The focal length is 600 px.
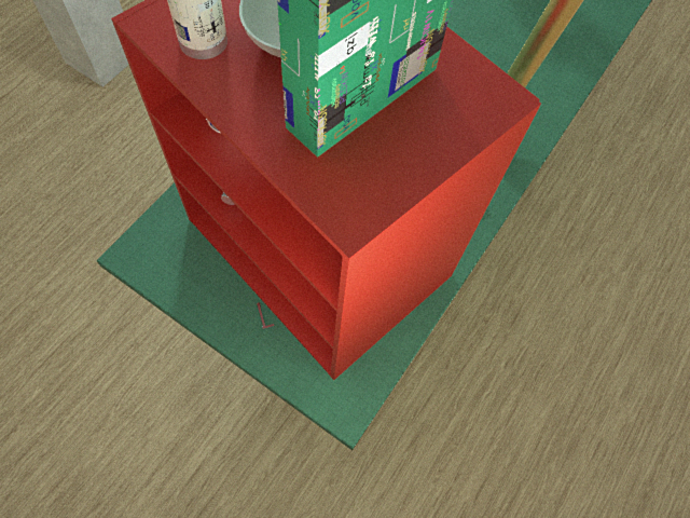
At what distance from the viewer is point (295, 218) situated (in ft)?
2.651

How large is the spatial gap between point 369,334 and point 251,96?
17.74 inches

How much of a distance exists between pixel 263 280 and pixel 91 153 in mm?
1221

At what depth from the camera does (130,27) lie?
722 mm

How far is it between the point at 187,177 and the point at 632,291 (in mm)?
1505

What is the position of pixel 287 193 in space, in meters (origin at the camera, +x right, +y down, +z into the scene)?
(-0.061, -0.069, 0.633)

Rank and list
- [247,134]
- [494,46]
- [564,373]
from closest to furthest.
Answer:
[247,134] → [494,46] → [564,373]

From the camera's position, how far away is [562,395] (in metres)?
1.753

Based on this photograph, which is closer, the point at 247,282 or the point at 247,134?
the point at 247,134

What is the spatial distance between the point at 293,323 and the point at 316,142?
521 mm

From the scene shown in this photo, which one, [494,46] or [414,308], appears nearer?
[414,308]

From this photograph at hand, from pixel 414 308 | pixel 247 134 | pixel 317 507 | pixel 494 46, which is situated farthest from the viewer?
pixel 317 507

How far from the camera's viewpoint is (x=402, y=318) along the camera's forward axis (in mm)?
1109

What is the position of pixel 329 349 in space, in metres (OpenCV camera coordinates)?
(-0.028, 0.162, 1.072)

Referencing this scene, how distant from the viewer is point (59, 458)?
1613 mm

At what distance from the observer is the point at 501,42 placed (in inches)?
56.13

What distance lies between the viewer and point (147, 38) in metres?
0.716

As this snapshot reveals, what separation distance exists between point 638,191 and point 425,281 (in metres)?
1.423

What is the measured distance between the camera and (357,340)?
94.6cm

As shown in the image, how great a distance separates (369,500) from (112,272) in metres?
0.933

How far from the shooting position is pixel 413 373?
1.760 meters

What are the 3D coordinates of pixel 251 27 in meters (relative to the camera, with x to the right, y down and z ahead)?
(-0.111, -0.274, 0.707)

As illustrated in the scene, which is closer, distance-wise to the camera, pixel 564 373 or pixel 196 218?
pixel 196 218
